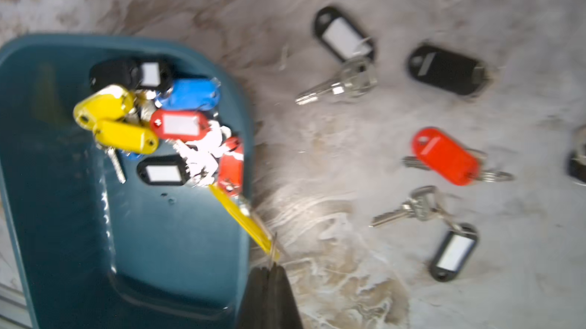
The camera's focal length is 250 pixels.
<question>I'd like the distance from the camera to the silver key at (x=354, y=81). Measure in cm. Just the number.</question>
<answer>17.2</answer>
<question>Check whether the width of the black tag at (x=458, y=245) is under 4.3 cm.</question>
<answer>yep</answer>
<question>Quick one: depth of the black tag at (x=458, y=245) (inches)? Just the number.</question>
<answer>7.5</answer>
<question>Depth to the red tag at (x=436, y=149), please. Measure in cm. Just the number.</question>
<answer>17.5</answer>
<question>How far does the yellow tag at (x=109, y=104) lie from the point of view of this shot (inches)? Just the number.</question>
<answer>7.3</answer>
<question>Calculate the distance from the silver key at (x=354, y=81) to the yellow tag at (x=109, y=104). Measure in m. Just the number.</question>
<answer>0.178</answer>
